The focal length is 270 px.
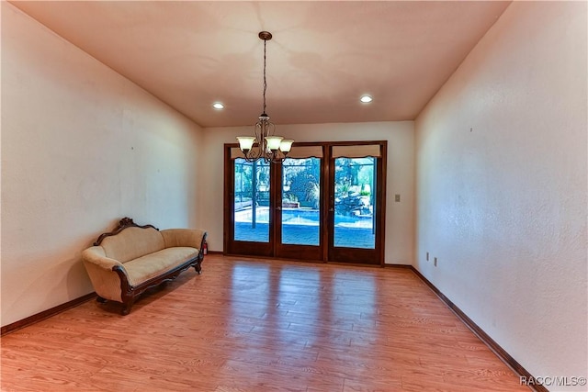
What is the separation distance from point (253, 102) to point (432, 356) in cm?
377

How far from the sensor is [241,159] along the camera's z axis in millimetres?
5434

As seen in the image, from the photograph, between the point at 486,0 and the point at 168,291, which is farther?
the point at 168,291

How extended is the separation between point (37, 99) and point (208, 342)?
9.03 feet

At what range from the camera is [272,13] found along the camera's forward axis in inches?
85.7

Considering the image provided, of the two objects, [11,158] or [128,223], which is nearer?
[11,158]

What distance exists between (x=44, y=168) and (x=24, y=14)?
135 cm

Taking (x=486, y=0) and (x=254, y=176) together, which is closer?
(x=486, y=0)

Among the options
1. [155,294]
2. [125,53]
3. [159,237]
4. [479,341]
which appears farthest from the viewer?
[159,237]

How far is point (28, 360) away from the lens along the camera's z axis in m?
2.04

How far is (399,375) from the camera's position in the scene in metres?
1.92

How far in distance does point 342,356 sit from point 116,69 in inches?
156

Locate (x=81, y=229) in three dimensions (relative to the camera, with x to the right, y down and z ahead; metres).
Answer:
(-2.37, 0.38, 3.02)

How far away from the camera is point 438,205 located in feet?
11.5

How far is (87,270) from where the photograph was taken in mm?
2842

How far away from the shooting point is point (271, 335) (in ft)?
8.03

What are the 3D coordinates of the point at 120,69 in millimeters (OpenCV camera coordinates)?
(-2089, -1529, 3273)

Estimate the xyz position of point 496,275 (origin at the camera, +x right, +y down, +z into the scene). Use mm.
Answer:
(1634, 645, 2189)

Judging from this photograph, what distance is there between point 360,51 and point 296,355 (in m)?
2.82

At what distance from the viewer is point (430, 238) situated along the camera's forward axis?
12.6 ft

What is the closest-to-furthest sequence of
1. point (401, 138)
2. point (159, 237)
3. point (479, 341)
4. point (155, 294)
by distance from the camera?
point (479, 341), point (155, 294), point (159, 237), point (401, 138)

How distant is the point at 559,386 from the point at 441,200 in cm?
217

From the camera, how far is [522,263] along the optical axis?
6.20 ft
